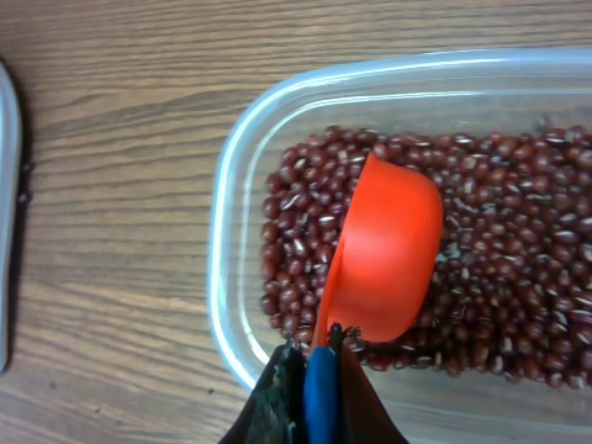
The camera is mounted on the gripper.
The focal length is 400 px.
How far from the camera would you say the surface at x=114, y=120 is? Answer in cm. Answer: 25.3 centimetres.
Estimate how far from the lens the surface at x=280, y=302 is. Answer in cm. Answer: 15.4 centimetres.
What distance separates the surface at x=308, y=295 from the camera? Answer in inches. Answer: 6.0 inches.
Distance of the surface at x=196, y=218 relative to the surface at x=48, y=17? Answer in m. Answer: 0.181 metres.
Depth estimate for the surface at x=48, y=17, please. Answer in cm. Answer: 27.8 centimetres.
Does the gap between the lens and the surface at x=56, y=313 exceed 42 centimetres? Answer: No.
